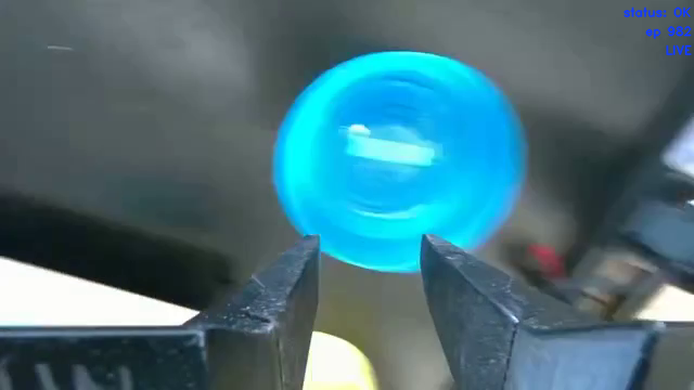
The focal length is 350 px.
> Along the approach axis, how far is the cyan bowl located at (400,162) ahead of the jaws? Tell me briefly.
0.115m more.
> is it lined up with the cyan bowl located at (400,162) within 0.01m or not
No.
